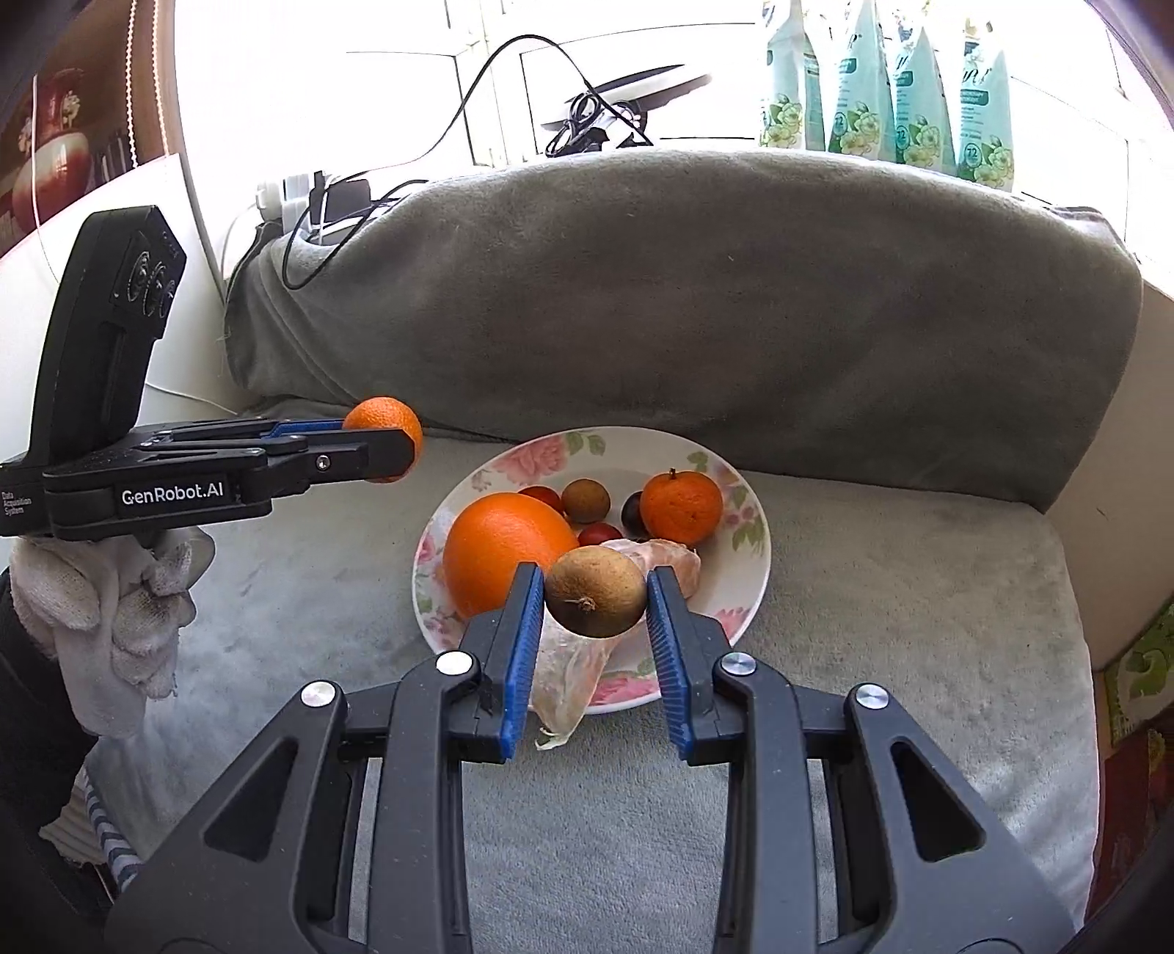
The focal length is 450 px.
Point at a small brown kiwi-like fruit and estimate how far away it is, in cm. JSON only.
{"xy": [596, 594], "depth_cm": 10.8}
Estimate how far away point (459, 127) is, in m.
0.790
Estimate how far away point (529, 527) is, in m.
0.183
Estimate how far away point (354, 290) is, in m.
0.275
